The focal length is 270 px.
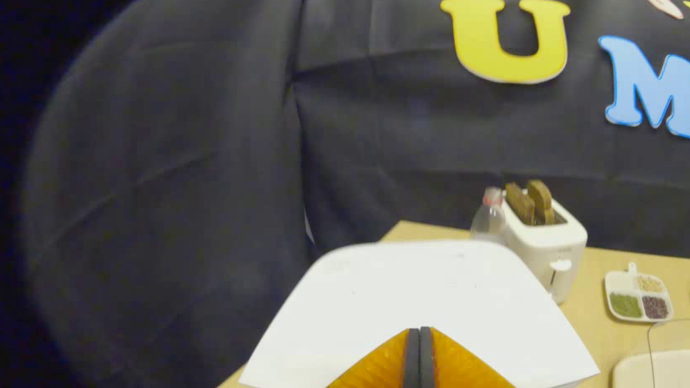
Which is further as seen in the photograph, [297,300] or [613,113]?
[613,113]

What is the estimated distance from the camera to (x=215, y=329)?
0.670 metres

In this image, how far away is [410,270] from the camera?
259mm

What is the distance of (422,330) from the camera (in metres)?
0.132

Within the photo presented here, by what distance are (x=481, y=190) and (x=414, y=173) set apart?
0.204m

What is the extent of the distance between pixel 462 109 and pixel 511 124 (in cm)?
13.9

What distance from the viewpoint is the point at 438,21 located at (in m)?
0.574

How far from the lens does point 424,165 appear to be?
0.731 m

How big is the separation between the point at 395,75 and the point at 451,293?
0.687m

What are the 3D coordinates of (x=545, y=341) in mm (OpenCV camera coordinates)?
(132, 118, 119)

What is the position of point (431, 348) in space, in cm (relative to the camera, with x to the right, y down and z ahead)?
(4.0, 9.1, 11.1)

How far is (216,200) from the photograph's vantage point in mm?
703

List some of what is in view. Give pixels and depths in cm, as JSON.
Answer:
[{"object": "rice cooker", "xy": [417, 306], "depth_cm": 20.1}]

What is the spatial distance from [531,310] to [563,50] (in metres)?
0.710

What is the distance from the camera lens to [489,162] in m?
0.630

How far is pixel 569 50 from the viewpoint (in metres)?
0.404

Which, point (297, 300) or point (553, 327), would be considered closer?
point (553, 327)

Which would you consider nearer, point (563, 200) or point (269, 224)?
point (563, 200)
